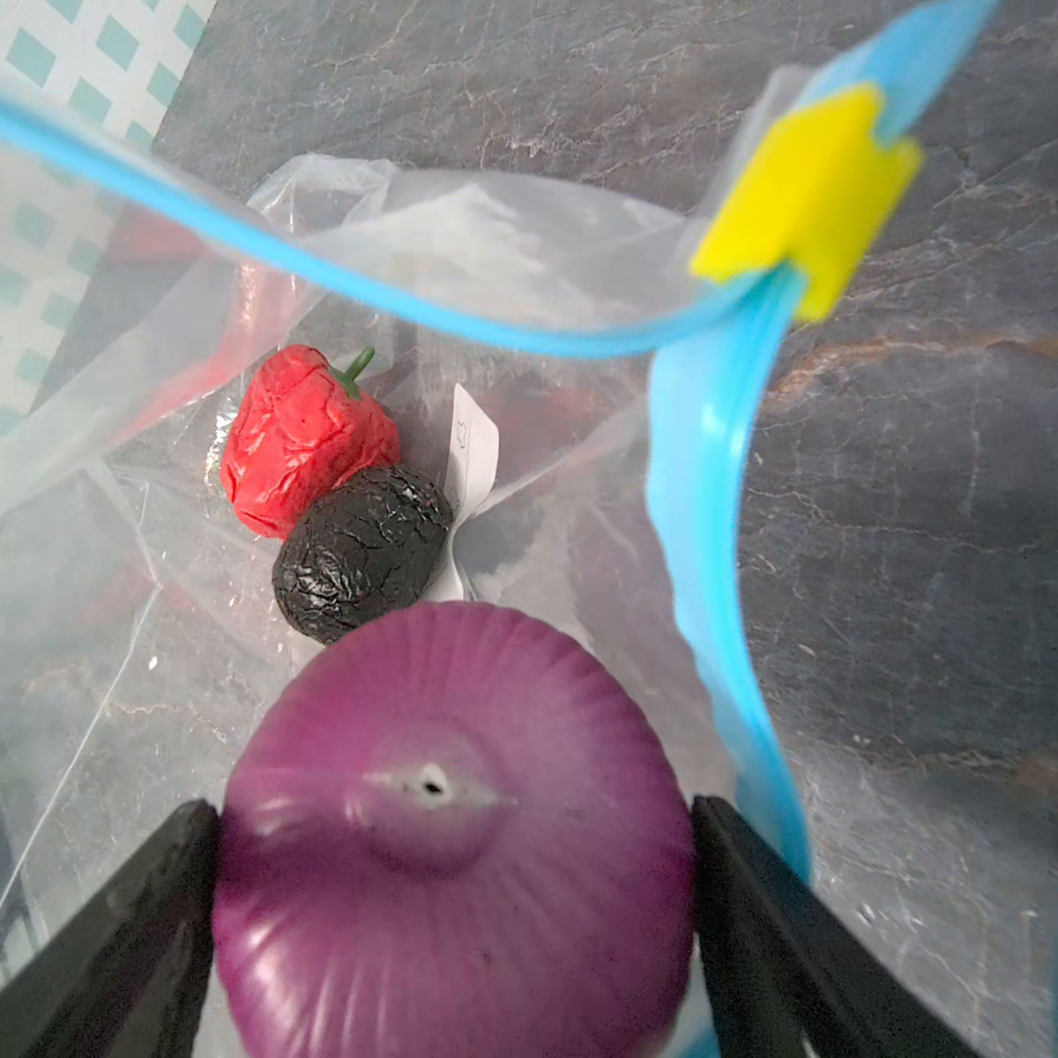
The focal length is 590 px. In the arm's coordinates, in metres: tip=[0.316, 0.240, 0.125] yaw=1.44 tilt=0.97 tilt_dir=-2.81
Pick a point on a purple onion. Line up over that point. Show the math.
Purple onion: at (448, 915)
Spot straight below the gripper: (447, 843)
Gap right in the image ≈ 0.012 m
Gap up in the image ≈ -0.006 m
Image right, in the arm's axes = (cos(yaw), sin(yaw)) = (cos(1.44), sin(1.44)) = (0.130, 0.991)
Image up, in the arm's axes = (-sin(yaw), cos(yaw)) = (-0.991, 0.130)
Move = gap right × image right + gap up × image up = 0.012 × (0.130, 0.991) + (-0.006) × (-0.991, 0.130) = (0.008, 0.011) m
Goal = tip + move = (0.316, 0.240) + (0.008, 0.011) = (0.324, 0.251) m
Distance to move = √(0.008² + 0.011²) = 0.014 m
Lined up before moving (within 0.02 m)? 0.014 < 0.02, so yes
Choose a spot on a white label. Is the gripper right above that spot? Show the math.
White label: at (474, 448)
Spot straight below the gripper: (447, 843)
Gap right in the image ≈ -0.048 m, after correcting for the viewing angle (in raw pixels, the point is right of the landing spot)
Gap up in the image ≈ 0.116 m
Image right, in the arm's axes = (cos(yaw), sin(yaw)) = (cos(1.44), sin(1.44)) = (0.130, 0.991)
Image up, in the arm's axes = (-sin(yaw), cos(yaw)) = (-0.991, 0.130)
Move = gap right × image right + gap up × image up = -0.048 × (0.130, 0.991) + 0.116 × (-0.991, 0.130) = (-0.121, -0.032) m
Goal = tip + move = (0.316, 0.240) + (-0.121, -0.032) = (0.195, 0.208) m
Distance to move = √((-0.121)² + (-0.032)²) = 0.125 m
Lined up (within 0.02 m)? 0.125 ≥ 0.02, so no
